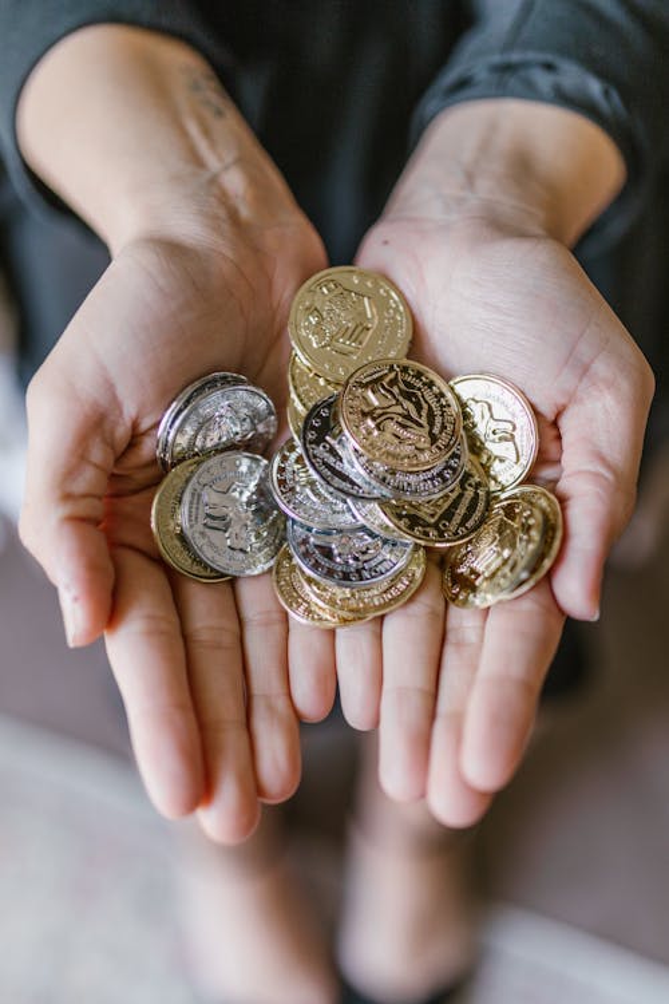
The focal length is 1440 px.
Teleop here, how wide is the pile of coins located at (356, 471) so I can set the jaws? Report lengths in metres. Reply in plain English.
Side to side, the width of the pile of coins located at (356, 471) is about 0.114 meters.

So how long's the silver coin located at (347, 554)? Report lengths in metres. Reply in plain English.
The longest visible dimension of the silver coin located at (347, 554) is 0.035 meters.

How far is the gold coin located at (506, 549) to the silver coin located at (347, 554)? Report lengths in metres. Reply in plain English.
The distance of the gold coin located at (506, 549) from the silver coin located at (347, 554) is about 0.047 meters.

